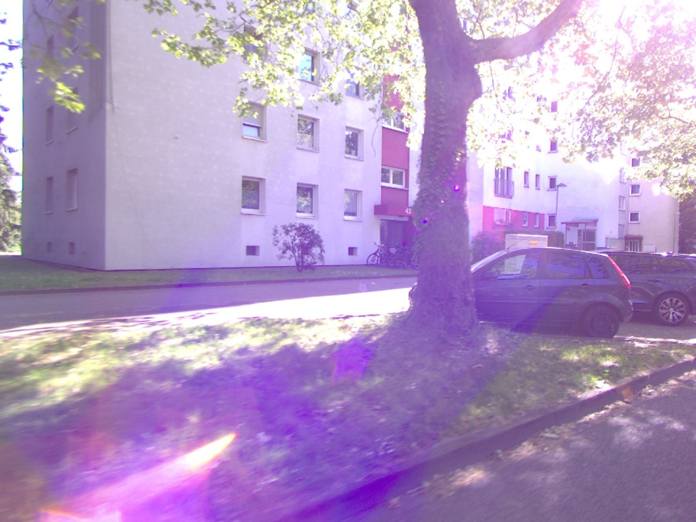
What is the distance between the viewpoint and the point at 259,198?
19.5 m

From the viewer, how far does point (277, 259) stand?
65.0ft

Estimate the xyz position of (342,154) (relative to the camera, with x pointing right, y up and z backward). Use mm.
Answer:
(-206, 4587, -21839)

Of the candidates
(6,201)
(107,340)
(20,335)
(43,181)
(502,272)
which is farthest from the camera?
(6,201)

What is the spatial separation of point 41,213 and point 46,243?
150 cm

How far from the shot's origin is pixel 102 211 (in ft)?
52.1

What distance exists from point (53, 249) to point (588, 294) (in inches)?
797

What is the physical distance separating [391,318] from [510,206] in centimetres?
2734

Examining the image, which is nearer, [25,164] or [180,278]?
[180,278]

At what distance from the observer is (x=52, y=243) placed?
2054cm

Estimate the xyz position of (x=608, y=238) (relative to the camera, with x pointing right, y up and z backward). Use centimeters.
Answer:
(1820, 149, -3272)

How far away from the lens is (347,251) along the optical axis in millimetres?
24689

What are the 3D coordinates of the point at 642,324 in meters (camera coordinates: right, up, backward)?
(5.81, -1.21, -9.22)

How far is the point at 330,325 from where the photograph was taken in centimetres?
726

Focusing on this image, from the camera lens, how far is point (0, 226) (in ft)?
93.6

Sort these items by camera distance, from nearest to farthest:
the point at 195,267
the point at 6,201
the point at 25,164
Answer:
the point at 195,267, the point at 25,164, the point at 6,201

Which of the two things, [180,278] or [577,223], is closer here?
[180,278]

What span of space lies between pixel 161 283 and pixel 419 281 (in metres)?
7.53

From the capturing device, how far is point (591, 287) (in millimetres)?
7698

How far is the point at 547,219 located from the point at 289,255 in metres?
23.3

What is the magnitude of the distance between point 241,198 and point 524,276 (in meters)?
12.3

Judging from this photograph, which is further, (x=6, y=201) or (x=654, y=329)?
(x=6, y=201)

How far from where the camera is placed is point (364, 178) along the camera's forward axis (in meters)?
22.8
